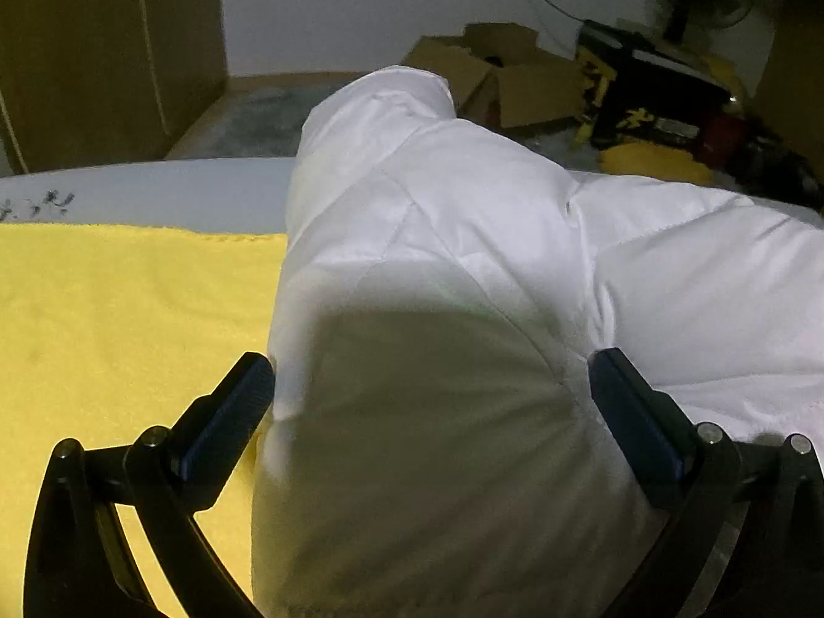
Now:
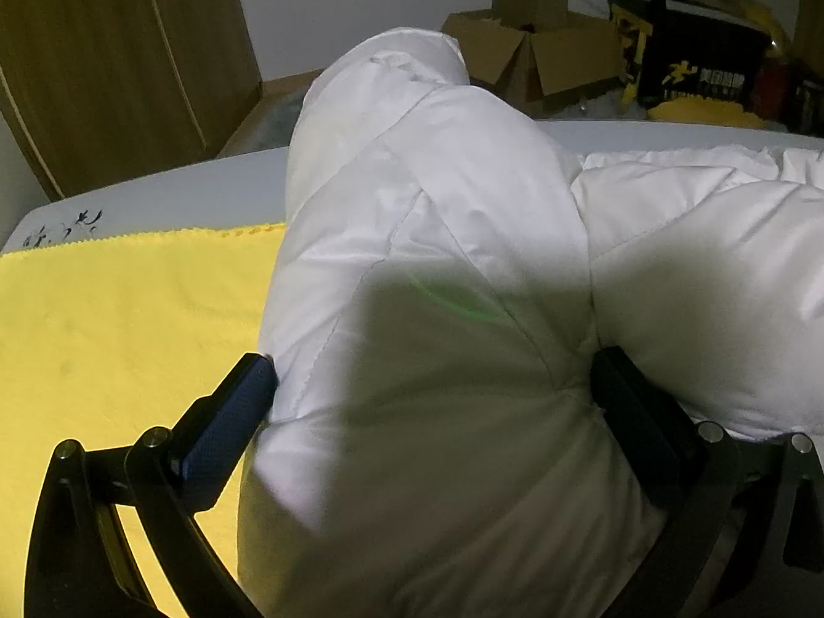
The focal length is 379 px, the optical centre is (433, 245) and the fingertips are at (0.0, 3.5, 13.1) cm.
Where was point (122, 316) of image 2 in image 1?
[97, 306]
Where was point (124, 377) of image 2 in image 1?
[99, 368]
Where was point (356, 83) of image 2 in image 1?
[360, 117]
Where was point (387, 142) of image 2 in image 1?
[386, 167]
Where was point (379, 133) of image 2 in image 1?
[379, 160]
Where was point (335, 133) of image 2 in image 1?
[340, 159]
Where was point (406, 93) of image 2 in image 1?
[404, 126]
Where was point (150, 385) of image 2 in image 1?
[129, 378]
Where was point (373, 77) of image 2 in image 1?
[375, 112]
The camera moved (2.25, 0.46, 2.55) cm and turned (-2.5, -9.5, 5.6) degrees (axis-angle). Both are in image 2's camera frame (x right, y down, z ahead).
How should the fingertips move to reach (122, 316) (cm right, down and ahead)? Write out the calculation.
Match in image 1: (97, 306)
Lens distortion: too large to triangulate
Depth ≈ 19.4 cm
Right of the camera ≈ -21.6 cm
Down from the camera ≈ 5.0 cm
From the fingertips = (right, down, depth) - fingertips = (-21.6, 5.0, 19.4) - (0.0, 3.5, 13.1) = (-21.6, 1.5, 6.3) cm
Would the fingertips close on that exact spot? no
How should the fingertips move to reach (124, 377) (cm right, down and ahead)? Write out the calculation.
Match in image 1: (99, 368)
Lens distortion: large, but it mostly cancels out here
Corrected for the turn = (99, 368) rotated by (2.5, 9.5, -5.6) degrees = (211, 362)
Disparity in x = 211 - 124 = 87 px
Pixels from centre = 211 - 433 = -222 px
Depth = (focal length · move right - pixels from centre · move ahead) / disparity = (379 · 2.25 - (-222) · 2.55) / 87 = (852.75 - (-566.1)) / 87 = 1418.85 / 87 = 16.3 cm
Right of the camera ≈ -18.9 cm
Down from the camera ≈ 8.0 cm
From the fingertips = (right, down, depth) - fingertips = (-18.9, 8.0, 16.3) - (0.0, 3.5, 13.1) = (-18.9, 4.5, 3.2) cm
Would the fingertips close on that exact spot? no
